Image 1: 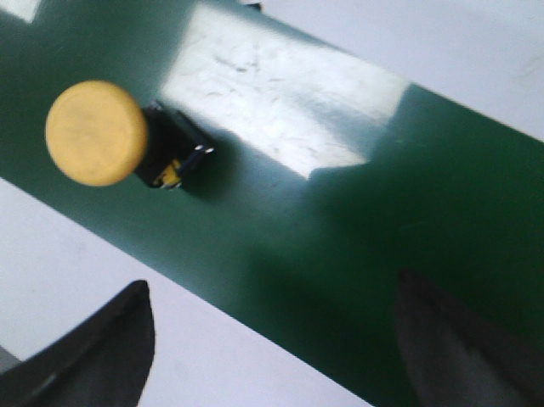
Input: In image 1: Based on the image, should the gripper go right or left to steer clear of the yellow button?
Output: right
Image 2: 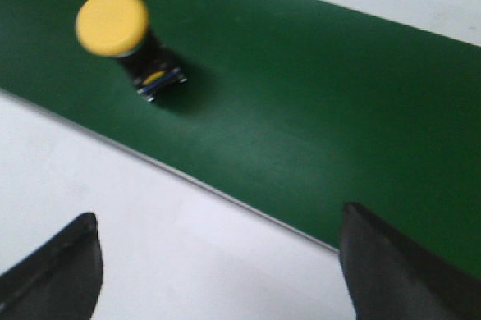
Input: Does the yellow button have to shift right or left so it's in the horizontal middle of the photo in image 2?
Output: right
